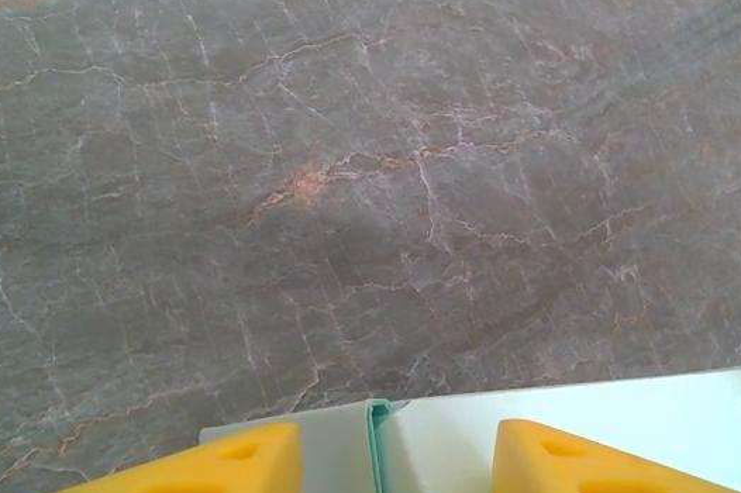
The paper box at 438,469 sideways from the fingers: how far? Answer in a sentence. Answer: The left/right displacement of the paper box at 438,469 relative to the tool tip is 0.3 inches right.
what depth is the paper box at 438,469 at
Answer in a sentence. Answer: The estimated depth of the paper box at 438,469 from the camera is 3.5 inches.
